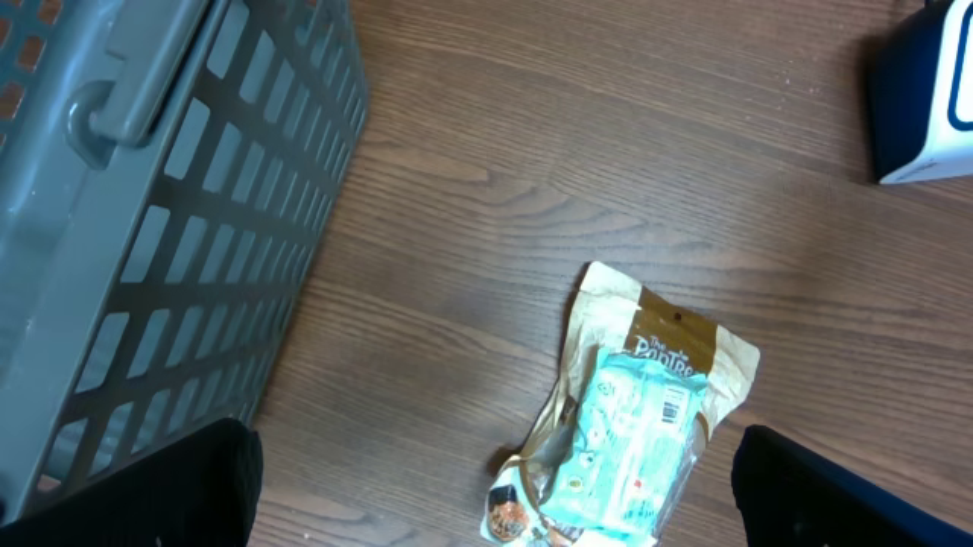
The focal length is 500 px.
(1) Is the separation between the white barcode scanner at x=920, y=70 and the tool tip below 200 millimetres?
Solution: Nope
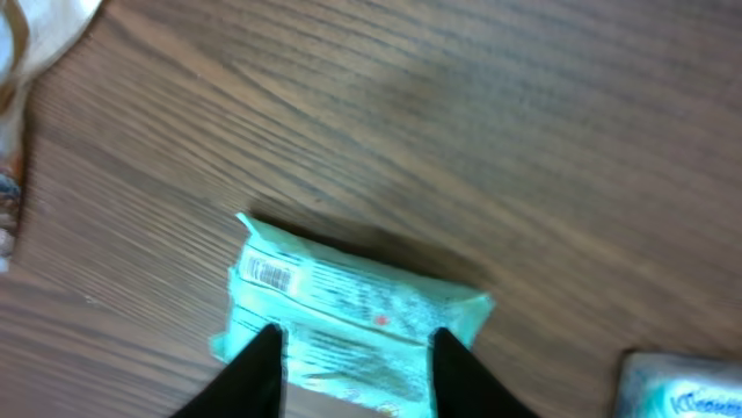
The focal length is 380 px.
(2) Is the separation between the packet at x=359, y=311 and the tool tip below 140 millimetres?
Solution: Yep
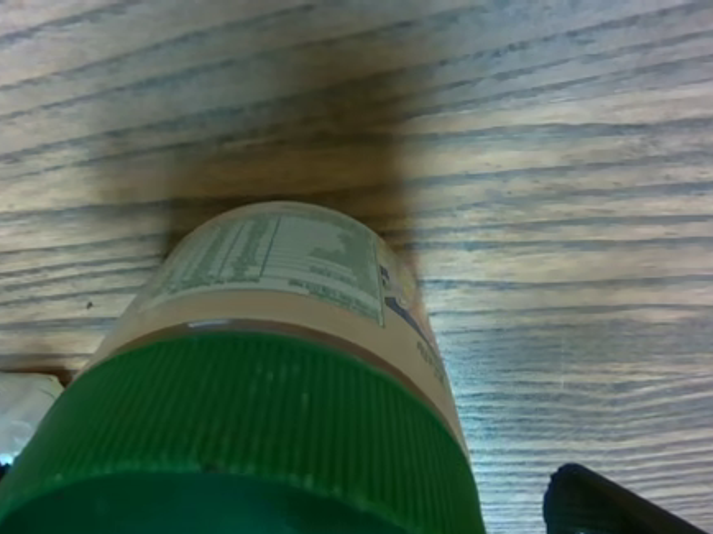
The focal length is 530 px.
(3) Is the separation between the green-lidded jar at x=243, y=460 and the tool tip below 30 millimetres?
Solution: Nope
